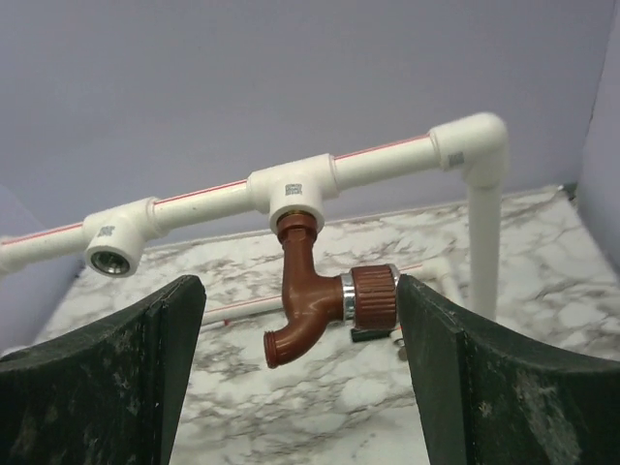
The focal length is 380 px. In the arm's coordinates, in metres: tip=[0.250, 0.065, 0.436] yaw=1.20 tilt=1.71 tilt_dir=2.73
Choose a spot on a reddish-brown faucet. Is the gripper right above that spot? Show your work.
Reddish-brown faucet: at (312, 295)
Going straight down, the gripper lands: below the picture
Offset right in the picture ≈ -0.008 m
Offset up in the picture ≈ 0.035 m
Picture right, in the arm's axes = (cos(yaw), sin(yaw)) = (cos(1.20), sin(1.20)) = (0.362, 0.932)
Picture up, in the arm's axes = (-sin(yaw), cos(yaw)) = (-0.932, 0.362)
Move = offset right × picture right + offset up × picture up = -0.008 × (0.362, 0.932) + 0.035 × (-0.932, 0.362) = (-0.036, 0.005) m
Target = tip + move = (0.250, 0.065) + (-0.036, 0.005) = (0.214, 0.070) m
Length of the move = √((-0.036)² + 0.005²) = 0.036 m
Lined up (within 0.02 m)? 0.036 ≥ 0.02, so no
